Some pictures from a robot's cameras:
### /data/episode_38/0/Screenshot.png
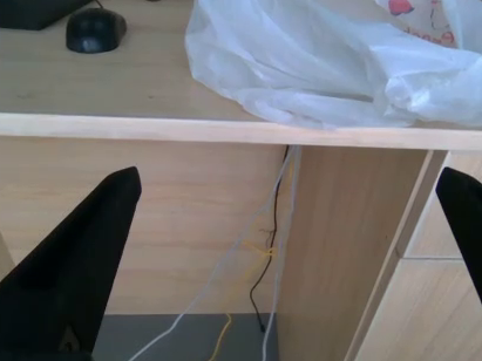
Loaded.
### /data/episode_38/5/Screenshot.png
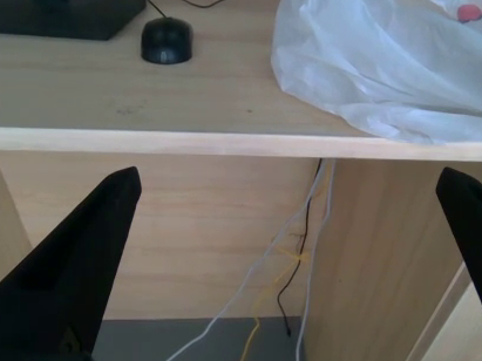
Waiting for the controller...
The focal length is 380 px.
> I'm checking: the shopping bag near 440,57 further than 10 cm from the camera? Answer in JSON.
{"value": true}
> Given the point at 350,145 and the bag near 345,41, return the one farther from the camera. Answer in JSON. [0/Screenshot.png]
{"value": "point at 350,145"}
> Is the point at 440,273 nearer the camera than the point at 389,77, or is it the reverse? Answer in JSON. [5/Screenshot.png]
{"value": "point at 389,77"}
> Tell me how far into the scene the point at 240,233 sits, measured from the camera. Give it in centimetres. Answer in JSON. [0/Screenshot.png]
{"value_cm": 99.6}
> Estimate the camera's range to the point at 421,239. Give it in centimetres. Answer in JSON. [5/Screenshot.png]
{"value_cm": 49.8}
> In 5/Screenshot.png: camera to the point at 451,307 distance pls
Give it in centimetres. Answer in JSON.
{"value_cm": 43.6}
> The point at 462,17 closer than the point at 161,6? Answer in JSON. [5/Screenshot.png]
{"value": true}
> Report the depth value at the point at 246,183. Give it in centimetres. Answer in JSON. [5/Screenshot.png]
{"value_cm": 88.8}
